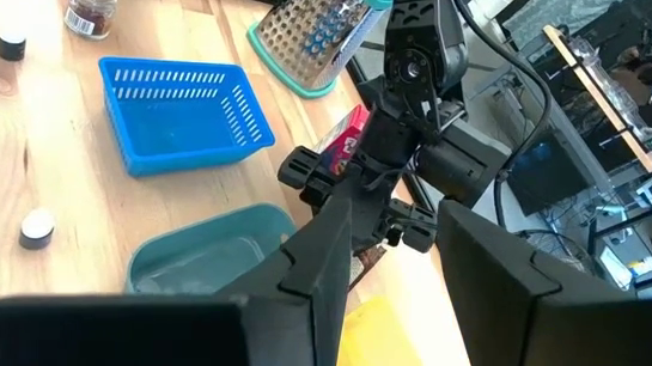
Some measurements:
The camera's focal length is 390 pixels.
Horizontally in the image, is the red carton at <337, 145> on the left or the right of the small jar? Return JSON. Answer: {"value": "right"}
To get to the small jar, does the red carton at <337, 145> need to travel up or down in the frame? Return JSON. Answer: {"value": "up"}
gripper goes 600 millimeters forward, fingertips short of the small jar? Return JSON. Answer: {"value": false}
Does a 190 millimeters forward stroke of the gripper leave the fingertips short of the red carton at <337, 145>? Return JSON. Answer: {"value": true}
